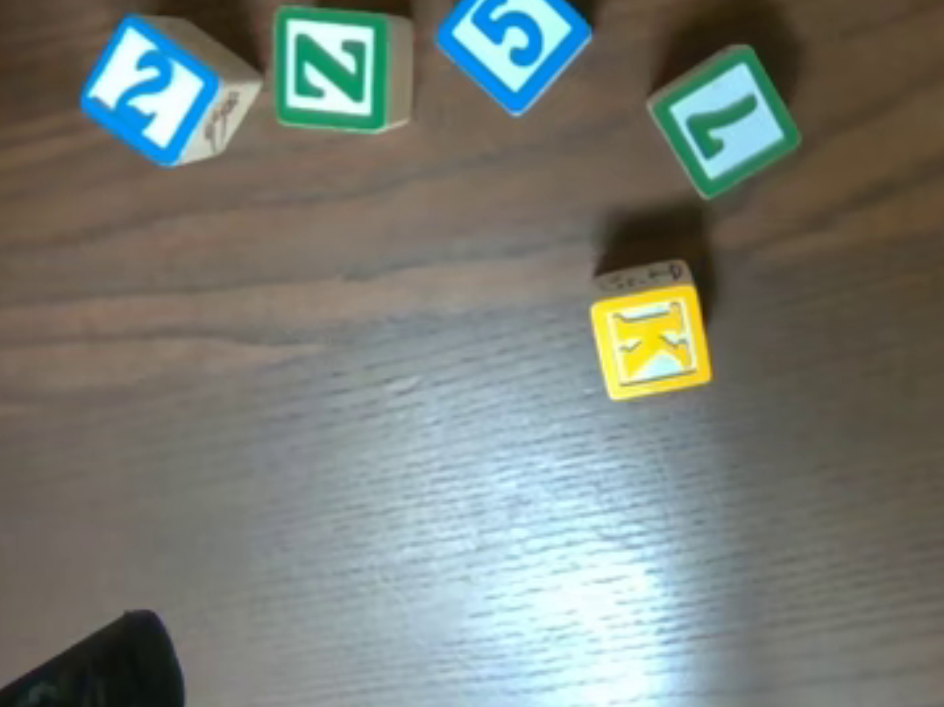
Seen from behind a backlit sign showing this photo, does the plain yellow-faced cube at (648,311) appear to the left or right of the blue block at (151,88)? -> left
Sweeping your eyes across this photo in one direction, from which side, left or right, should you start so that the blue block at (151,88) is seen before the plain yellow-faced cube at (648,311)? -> left
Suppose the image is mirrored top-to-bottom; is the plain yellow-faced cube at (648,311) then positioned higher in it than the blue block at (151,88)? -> yes
